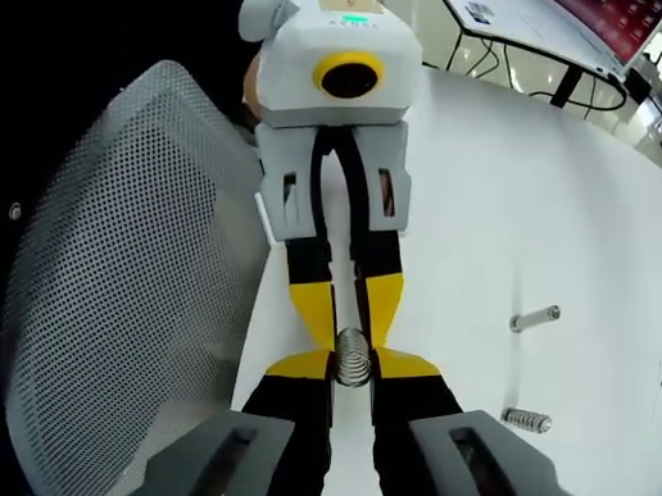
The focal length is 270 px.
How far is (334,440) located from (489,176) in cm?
30.5

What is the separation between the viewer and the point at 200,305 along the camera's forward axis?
0.215m

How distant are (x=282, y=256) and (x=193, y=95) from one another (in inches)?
6.17

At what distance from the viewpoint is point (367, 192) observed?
0.454 feet

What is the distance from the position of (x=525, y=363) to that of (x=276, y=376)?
0.745 ft

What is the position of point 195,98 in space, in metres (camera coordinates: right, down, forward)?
(-0.103, -0.110, 0.162)

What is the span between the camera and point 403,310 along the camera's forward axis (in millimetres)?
216

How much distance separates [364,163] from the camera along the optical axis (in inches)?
5.44

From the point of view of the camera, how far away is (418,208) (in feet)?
0.824

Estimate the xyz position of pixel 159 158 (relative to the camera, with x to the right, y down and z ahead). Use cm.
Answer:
(-12.3, -6.2, 15.8)

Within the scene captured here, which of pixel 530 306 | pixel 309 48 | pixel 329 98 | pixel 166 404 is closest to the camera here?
pixel 309 48

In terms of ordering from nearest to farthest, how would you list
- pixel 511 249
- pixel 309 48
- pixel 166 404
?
pixel 309 48 → pixel 166 404 → pixel 511 249

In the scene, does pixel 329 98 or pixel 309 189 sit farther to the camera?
pixel 309 189

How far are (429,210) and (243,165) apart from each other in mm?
180

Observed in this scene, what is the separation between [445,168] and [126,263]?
0.308 meters

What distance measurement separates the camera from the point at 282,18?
0.081 m

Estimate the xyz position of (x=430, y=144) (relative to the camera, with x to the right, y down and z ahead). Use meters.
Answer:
(0.114, -0.119, 0.283)

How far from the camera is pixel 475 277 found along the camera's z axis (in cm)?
22.1

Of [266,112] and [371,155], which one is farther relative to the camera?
[371,155]

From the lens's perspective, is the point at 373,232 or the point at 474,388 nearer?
the point at 373,232

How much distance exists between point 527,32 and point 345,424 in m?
0.442

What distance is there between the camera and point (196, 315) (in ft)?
0.693

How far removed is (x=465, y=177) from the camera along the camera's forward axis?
0.861ft
